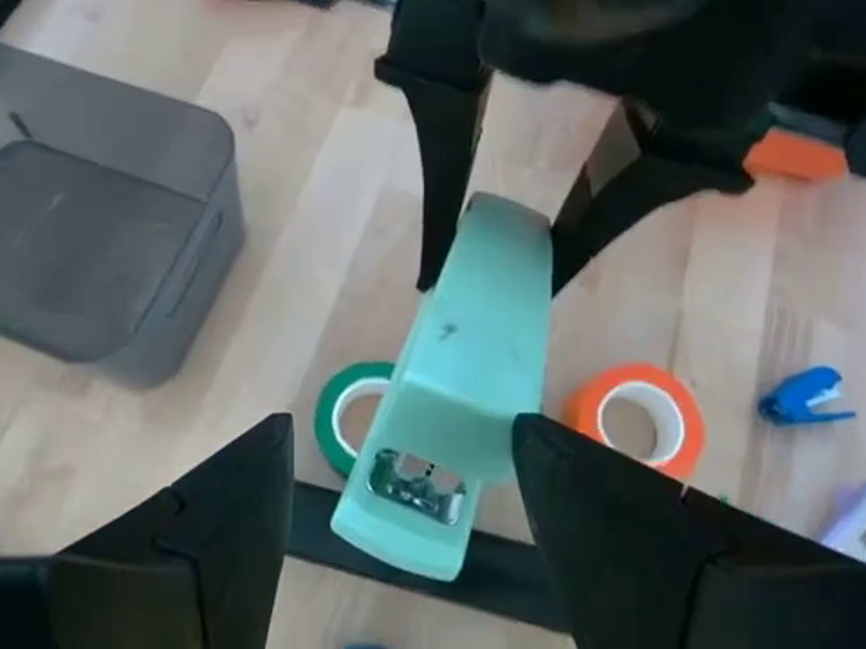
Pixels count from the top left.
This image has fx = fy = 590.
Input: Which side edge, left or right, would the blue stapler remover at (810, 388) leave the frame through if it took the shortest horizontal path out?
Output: right
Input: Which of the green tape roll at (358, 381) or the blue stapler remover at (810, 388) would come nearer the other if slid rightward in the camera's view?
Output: the green tape roll
